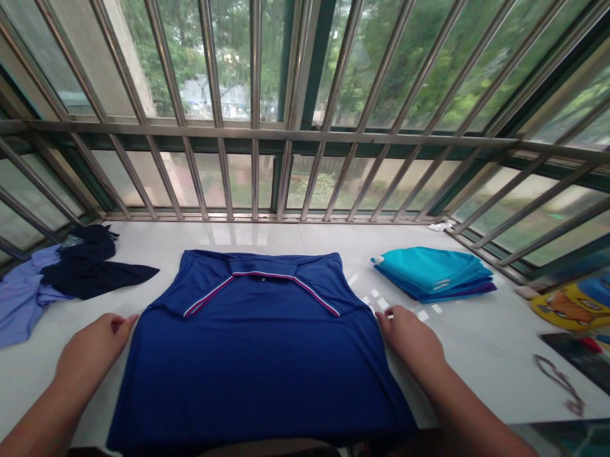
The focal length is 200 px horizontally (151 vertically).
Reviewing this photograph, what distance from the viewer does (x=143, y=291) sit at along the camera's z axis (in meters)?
0.462

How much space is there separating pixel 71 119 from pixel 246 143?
0.466 metres

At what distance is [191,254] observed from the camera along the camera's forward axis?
587mm

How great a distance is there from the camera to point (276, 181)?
29.32 inches

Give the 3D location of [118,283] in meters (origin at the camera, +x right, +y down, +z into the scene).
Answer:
(-0.511, 0.202, 0.469)

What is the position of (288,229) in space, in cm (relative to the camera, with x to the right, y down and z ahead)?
(-7.2, 0.2, 81.8)

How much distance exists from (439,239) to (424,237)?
57mm

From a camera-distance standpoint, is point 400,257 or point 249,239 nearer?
point 400,257

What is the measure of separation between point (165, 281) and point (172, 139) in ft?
1.859

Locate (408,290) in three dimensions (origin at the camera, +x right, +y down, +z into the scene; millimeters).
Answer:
(260, 213, 577)

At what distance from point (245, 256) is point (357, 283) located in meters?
0.354

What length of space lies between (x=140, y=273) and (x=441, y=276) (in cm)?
81.8

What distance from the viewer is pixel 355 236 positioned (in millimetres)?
832

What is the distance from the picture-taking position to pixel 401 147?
0.679 metres

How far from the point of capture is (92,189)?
1.991 ft

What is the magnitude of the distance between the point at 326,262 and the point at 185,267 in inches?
17.16

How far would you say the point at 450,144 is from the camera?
67.2 centimetres

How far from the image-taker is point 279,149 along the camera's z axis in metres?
0.635

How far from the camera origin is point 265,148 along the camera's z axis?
621mm
